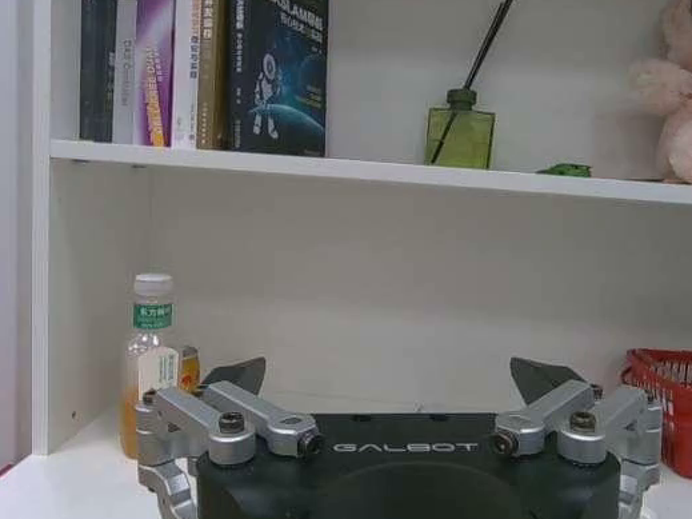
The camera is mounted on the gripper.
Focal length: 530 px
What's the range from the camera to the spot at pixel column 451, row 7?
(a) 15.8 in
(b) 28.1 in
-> b
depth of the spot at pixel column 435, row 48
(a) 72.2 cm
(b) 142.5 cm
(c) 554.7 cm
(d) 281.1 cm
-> a
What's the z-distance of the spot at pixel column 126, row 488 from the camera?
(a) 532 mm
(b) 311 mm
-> a
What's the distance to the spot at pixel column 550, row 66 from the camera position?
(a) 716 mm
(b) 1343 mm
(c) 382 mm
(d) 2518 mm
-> a
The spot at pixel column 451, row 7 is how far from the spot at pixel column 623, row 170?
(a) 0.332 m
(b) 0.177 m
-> a
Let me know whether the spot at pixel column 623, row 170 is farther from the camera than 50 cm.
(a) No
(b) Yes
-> b
